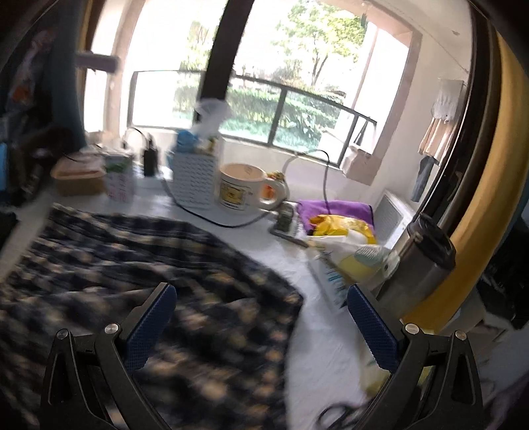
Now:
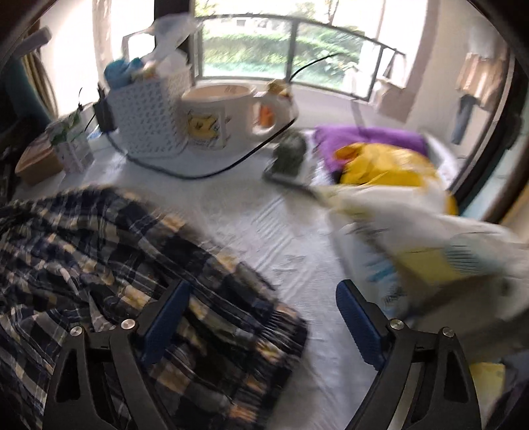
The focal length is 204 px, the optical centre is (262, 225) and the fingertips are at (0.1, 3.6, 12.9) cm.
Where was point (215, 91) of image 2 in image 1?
[239, 169]
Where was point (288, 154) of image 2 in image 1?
[285, 220]
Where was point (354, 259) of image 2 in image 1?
[319, 272]
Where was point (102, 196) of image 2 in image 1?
[185, 226]
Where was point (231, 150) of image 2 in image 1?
[248, 212]
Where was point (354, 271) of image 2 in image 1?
[320, 277]
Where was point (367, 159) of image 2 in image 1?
[328, 223]
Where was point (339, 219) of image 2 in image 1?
[312, 253]
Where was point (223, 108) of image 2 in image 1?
[249, 186]
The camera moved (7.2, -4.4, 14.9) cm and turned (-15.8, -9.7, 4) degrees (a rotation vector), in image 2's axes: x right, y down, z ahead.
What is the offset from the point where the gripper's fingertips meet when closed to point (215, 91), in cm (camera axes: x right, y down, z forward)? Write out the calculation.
Match in image 1: (239, 169)
Lens distortion: too large to triangulate
Depth by eye ≈ 24.3 cm
Right of the camera ≈ -6.9 cm
Down from the camera ≈ -19.4 cm
From the fingertips = (right, down, depth) − fingertips = (-6.9, -19.4, 24.3) − (0.1, 3.6, 12.9) = (-7.0, -23.0, 11.4) cm
If I closed now, would that point be between the fingertips? no
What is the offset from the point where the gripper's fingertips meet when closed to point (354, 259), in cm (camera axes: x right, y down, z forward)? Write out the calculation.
Match in image 1: (319, 272)
Lens distortion: small
Without the rotation = (319, 272) rotated by (15.8, 9.7, -4) degrees = (358, 211)
Parallax in y = 211 − 259 = -48 px
Pixels from centre = 211 − 225 = -14 px
Depth = (focal length × move down − pixels from centre × move ahead) ÷ parallax = (204 × (-4.4) − (-14) × 14.9) ÷ (-48) = (-897.6 − (-208.6)) ÷ (-48) = -689 ÷ (-48) = 14.4 cm
Right of the camera ≈ 7.0 cm
Down from the camera ≈ 2.6 cm
From the fingertips = (right, down, depth) − fingertips = (7.0, 2.6, 14.4) − (0.1, 3.6, 12.9) = (6.9, -1.0, 1.5) cm
If I closed now, would that point be between the fingertips? no
